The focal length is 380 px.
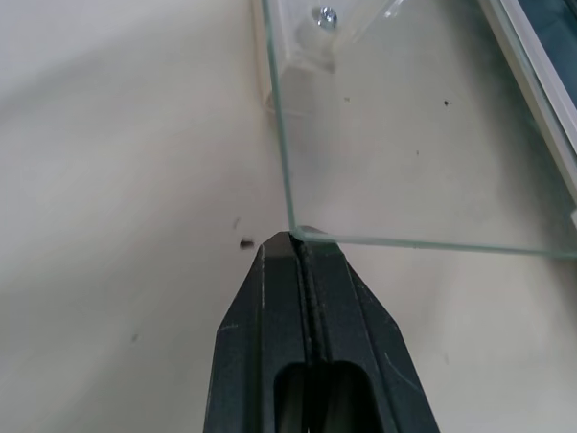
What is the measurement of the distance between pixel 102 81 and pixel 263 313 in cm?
10.4

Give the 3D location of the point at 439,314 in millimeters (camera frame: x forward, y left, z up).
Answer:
(128, -51, -33)

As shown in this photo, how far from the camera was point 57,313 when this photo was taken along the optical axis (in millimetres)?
93

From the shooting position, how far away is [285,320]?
63mm

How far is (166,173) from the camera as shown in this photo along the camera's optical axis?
0.393 feet

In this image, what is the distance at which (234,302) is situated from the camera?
7.1cm

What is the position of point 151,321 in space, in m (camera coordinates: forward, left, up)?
(0.100, 0.037, -0.028)

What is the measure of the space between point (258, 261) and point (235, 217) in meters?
0.043

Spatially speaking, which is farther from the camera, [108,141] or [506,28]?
[506,28]

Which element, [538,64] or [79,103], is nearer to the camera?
[79,103]

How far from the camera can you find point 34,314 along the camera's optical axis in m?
0.091

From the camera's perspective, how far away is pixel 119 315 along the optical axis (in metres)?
0.098

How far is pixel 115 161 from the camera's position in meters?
0.115

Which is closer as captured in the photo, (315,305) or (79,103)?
(315,305)

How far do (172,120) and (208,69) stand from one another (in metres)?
0.028

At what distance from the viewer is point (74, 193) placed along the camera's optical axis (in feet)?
0.349
